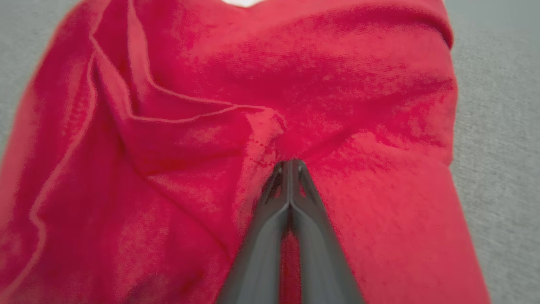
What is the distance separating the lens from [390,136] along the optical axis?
0.105m

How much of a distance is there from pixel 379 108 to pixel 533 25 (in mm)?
238

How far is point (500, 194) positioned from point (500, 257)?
31 mm

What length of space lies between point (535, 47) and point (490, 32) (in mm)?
36

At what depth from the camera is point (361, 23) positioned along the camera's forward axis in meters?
0.099

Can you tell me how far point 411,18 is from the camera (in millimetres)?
93

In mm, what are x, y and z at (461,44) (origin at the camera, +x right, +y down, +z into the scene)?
(146, -82, 172)

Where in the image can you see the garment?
(202, 134)

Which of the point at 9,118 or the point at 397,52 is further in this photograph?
the point at 9,118

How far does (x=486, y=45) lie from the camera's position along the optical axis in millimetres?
173

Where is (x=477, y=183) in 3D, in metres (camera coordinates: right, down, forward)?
(0.100, 0.015, 0.110)

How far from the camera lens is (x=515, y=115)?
0.434 feet

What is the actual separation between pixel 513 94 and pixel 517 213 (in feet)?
0.287

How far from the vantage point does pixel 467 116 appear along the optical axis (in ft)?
0.433

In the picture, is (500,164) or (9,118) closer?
(500,164)

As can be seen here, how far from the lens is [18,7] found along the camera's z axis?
220mm

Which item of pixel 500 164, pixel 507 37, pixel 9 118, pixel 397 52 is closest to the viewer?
pixel 397 52

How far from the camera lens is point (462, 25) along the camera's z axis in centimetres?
19.1
